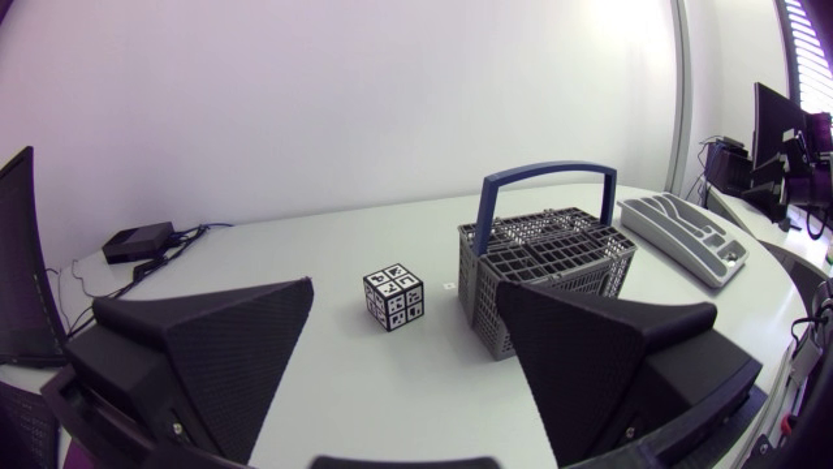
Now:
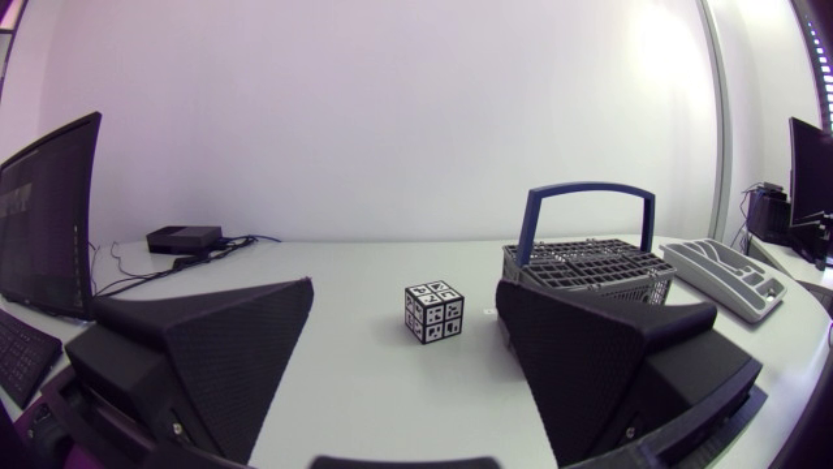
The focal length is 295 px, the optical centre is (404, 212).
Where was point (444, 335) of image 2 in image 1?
[407, 319]
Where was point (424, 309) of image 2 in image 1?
[385, 300]
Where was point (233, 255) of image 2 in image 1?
[189, 251]
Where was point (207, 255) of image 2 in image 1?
[164, 257]
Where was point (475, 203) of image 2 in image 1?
[425, 164]
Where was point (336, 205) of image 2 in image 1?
[282, 180]
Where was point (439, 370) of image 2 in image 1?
[408, 358]
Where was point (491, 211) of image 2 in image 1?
[441, 170]
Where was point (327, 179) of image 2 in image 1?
[269, 155]
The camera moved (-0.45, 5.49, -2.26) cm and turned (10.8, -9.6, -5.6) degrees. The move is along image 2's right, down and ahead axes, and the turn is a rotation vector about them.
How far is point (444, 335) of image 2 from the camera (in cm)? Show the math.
In image 1: (407, 319)
Lens distortion: too large to triangulate
Depth by eye: about 37.3 cm
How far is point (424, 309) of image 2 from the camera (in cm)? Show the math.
In image 1: (385, 300)
Lens distortion: small
Corrected for the turn = (385, 300) rotated by (-10.8, 9.6, 5.6) degrees = (423, 365)
Shift in y = 365 - 309 = 56 px
Pixels from centre = 365 - 212 = 153 px
Depth = (focal length * move down - pixels from centre * move ahead) / shift = (295 * 5.49 - 153 * (-2.26)) / 56 = (1619.55 - (-345.78)) / 56 = 1965.33 / 56 = 35.1 cm
